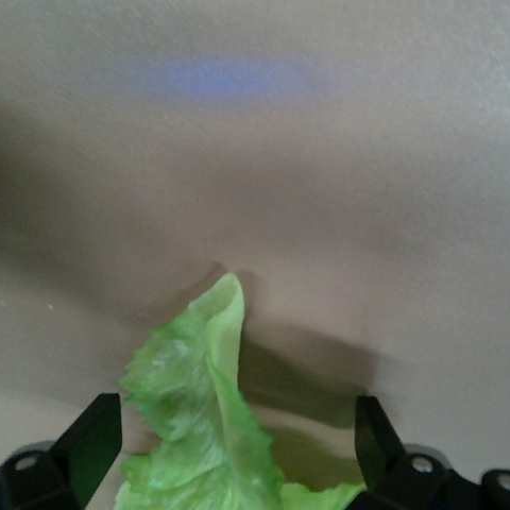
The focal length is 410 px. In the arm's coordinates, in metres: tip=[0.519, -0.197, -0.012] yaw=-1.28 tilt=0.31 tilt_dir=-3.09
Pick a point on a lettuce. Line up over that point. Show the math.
Lettuce: pixel (210, 462)
Where the gripper would land: (242, 406)
Error right in the image ≈ -0.007 m
Error up in the image ≈ 0.000 m
Image right, in the arm's axes = (cos(yaw), sin(yaw)) = (cos(-1.28), sin(-1.28)) = (0.287, -0.958)
Image up, in the arm's axes = (-sin(yaw), cos(yaw)) = (0.958, 0.287)
Move = error right · image right + error up · image up = -0.007 · (0.287, -0.958) + 0.000 · (0.958, 0.287) = (-0.002, 0.007) m
Target = tip + move = (0.519, -0.197) + (-0.002, 0.007) = (0.517, -0.190) m
Length of the move = √((-0.002)² + 0.007²) = 0.007 m
Lined up before the move (within 0.02 m)? 0.007 < 0.02, so yes
